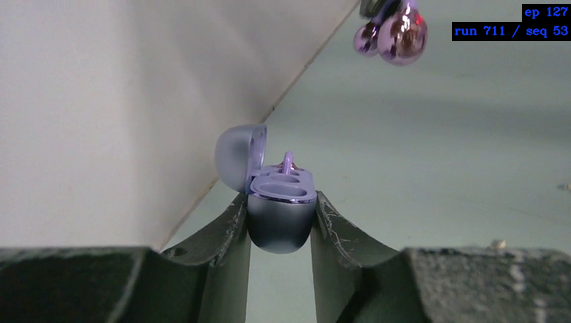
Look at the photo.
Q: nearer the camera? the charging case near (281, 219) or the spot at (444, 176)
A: charging case near (281, 219)
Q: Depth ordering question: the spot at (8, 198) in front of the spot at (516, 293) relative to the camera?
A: No
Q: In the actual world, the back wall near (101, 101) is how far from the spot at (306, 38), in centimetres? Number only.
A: 43.1
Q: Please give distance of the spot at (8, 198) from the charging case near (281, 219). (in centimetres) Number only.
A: 46.3
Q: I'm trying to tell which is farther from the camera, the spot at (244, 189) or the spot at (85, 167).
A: spot at (85, 167)
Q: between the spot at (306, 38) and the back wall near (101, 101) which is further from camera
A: spot at (306, 38)
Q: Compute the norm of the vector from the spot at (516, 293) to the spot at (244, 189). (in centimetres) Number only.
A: 9.5
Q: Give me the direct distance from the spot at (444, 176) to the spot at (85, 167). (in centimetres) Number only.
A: 50.9
